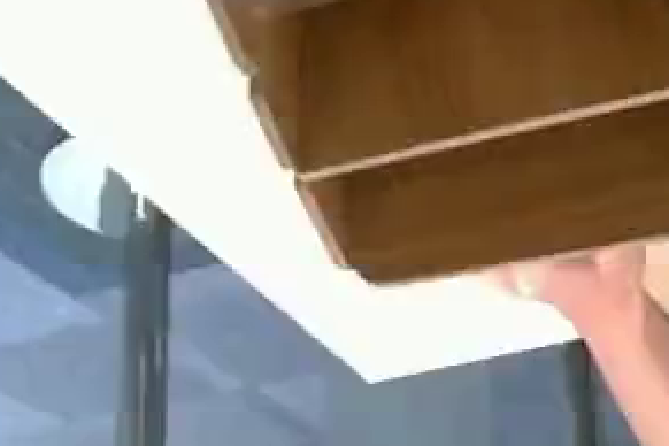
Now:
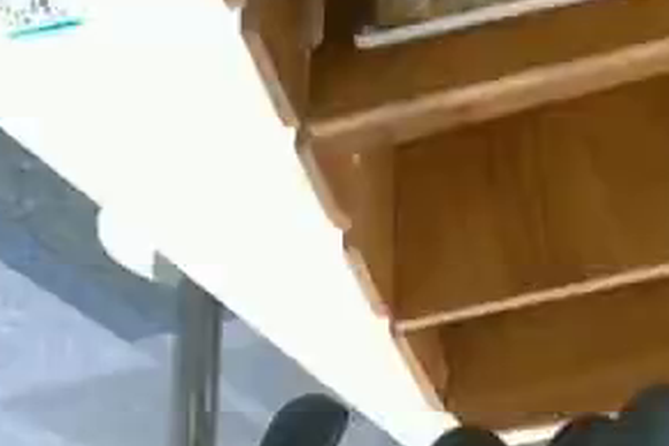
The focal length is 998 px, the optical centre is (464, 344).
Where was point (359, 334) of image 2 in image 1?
[293, 246]
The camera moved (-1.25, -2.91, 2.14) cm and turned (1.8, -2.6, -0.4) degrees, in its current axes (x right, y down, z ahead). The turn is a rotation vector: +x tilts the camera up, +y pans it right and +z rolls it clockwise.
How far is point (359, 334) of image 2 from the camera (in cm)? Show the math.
Same point in image 1: (293, 246)
Lens distortion: small
Without the rotation = (293, 246) rotated by (-1.8, 2.6, 0.4) degrees = (340, 277)
Disparity in y = 277 - 334 = -57 px
Pixels from centre = 277 - 344 = -67 px
Depth = (focal length · move down - pixels from centre · move ahead) / disparity = (998 · (-2.91) - (-67) · 2.14) / (-57) = (-2904.18 - (-143.38)) / (-57) = -2760.8 / (-57) = 48.4 cm
